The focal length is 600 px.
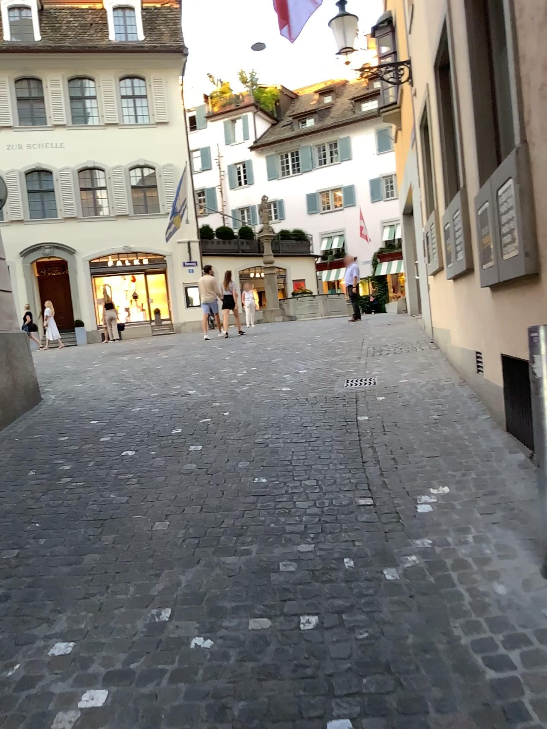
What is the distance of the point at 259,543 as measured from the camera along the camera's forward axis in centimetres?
316

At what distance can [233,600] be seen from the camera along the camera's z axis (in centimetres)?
263

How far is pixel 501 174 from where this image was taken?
12.1ft

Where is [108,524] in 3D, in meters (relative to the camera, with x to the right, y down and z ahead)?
(-0.97, 0.99, 3.57)

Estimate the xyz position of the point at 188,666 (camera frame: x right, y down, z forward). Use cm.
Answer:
(-31, 113, 221)

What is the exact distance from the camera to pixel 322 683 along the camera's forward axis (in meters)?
2.07

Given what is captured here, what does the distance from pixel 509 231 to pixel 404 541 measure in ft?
6.42

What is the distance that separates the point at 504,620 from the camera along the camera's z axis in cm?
233

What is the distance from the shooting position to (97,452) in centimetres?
495

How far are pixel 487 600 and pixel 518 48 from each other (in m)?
2.80

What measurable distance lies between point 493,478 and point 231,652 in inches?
84.0

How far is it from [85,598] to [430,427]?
3.08 metres

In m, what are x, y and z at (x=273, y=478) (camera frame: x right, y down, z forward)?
(0.01, 0.82, 4.09)

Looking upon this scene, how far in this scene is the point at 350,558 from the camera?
9.63ft

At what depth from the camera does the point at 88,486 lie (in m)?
4.21

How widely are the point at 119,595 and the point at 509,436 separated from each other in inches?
121

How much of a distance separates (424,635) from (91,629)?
1.35m

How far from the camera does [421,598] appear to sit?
2.54 metres
